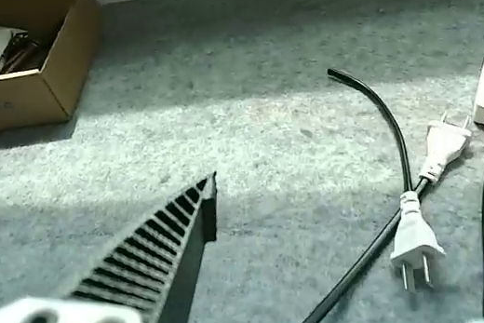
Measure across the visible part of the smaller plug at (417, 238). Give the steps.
Real span ≈ 2.0 cm
Endpoints: (394, 250), (433, 231)
Apparent span = √((433 − 394)² + (250 − 231)²) = 43 px
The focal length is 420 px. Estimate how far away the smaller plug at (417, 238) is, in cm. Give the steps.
Distance = focal length × real span ÷ apparent span = 420 × 2.0 ÷ 43 = 19.5 cm
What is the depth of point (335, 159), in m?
0.26
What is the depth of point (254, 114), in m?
0.30
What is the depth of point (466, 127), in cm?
25.8
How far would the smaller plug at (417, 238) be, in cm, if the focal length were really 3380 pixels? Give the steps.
Distance = focal length × real span ÷ apparent span = 3380 × 2.0 ÷ 43 = 157.2 cm
